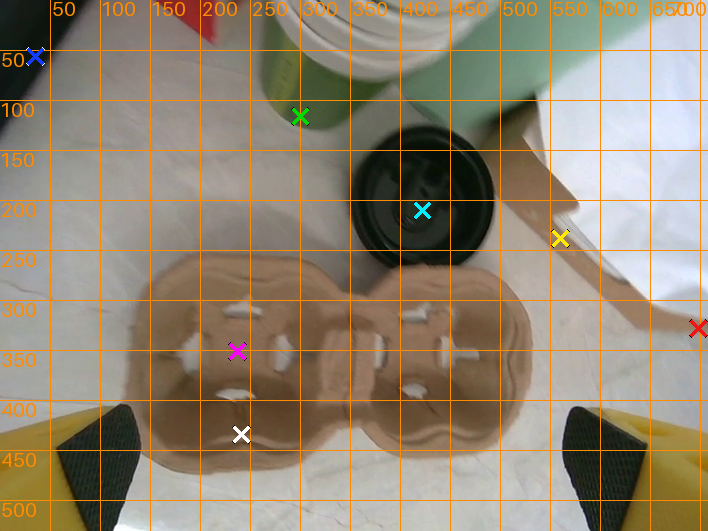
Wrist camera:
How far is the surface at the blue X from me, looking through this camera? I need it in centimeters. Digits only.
22.2

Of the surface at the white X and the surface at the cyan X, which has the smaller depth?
surface at the white X

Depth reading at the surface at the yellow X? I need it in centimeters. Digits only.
31.5

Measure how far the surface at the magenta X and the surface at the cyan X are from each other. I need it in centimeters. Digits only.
14.2

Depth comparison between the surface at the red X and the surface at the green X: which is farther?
surface at the red X

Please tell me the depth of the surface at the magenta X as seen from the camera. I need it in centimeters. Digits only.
24.9

